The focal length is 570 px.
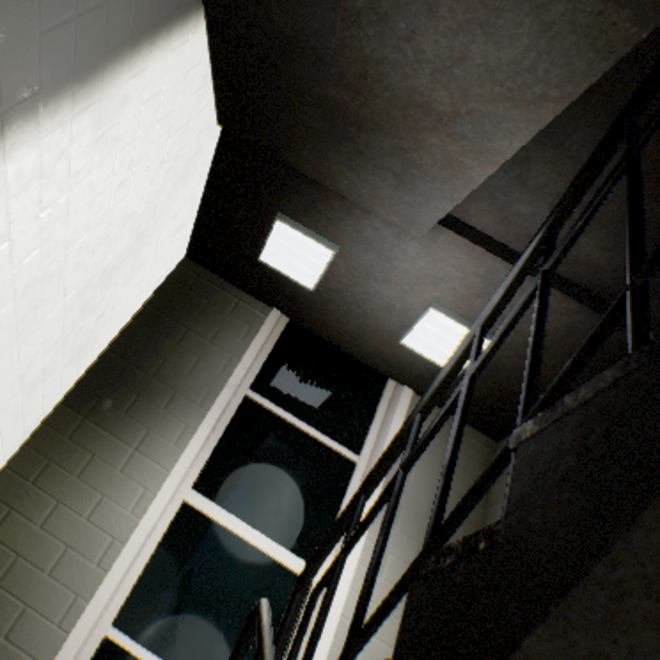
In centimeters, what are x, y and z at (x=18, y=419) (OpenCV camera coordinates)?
(-180, 51, 321)

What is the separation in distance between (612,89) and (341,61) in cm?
183

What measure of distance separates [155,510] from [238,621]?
2.74 feet

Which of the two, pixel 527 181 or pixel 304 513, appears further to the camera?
pixel 304 513

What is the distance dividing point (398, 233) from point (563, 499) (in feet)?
10.0

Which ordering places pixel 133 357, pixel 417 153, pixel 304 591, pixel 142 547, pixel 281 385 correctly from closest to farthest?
pixel 304 591 < pixel 417 153 < pixel 142 547 < pixel 133 357 < pixel 281 385

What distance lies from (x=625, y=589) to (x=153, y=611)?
342 centimetres

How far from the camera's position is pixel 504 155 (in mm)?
2366

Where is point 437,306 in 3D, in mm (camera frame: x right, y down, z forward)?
(730, -195, 4091)

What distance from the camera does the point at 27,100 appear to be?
5.26 ft

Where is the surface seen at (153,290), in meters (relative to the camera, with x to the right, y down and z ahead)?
(-1.42, -0.33, 4.41)

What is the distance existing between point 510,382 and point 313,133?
2.44 metres

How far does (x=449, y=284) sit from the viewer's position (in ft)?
13.0

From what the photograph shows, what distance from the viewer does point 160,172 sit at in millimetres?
3063

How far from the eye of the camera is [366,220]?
3797 mm

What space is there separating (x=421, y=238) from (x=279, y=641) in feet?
8.16

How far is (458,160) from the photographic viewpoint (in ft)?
8.42

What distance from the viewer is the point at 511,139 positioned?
224 centimetres

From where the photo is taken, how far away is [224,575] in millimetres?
3816

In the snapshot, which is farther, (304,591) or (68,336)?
(68,336)

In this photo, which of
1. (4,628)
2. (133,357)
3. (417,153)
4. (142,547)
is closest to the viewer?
(417,153)

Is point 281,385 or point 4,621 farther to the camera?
point 281,385

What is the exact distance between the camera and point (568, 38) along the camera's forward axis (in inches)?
65.5
